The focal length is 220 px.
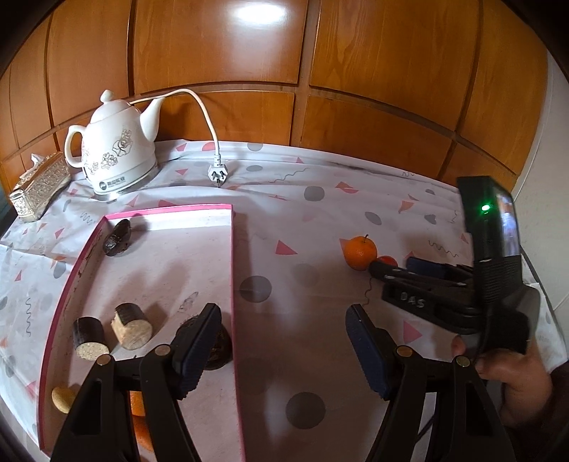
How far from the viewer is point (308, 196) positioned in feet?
1.045

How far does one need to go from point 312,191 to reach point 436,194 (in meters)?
0.342

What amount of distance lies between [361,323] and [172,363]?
84 mm

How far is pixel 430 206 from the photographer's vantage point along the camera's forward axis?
336mm

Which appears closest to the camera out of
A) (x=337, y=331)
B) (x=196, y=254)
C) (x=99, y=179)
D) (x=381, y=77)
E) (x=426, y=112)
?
(x=337, y=331)

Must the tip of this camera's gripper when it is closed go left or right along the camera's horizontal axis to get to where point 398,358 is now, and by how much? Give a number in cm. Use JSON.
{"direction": "right", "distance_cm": 4.5}

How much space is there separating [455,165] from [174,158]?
67.6cm

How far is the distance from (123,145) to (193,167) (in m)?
0.147

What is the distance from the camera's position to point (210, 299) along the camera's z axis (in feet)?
0.623

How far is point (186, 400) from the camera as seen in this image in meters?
0.123

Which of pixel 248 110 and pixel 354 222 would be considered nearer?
pixel 354 222

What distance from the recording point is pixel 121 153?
261mm

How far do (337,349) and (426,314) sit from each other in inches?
3.35

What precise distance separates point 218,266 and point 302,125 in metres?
0.345

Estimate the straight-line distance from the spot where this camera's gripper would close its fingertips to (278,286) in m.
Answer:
0.081

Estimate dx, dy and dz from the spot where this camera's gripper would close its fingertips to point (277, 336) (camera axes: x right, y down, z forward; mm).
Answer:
(-4, 40, 44)

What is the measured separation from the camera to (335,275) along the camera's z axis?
234 mm

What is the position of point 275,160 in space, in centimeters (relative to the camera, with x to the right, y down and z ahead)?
(-1.5, -17.3, 40.8)

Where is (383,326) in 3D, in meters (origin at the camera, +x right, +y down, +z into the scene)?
(0.101, 0.079, 0.192)

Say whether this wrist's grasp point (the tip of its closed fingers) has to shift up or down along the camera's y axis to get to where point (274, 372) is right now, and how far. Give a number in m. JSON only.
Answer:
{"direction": "down", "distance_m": 0.063}

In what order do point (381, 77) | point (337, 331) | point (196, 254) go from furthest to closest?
point (381, 77) → point (196, 254) → point (337, 331)

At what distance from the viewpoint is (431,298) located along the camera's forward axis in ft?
0.375

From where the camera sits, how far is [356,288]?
225mm

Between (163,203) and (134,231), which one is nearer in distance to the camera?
(134,231)

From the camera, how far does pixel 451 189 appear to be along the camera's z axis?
0.437 m

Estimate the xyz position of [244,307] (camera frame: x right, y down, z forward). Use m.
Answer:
(-0.034, 0.054, 0.190)

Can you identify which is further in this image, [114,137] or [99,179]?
[99,179]
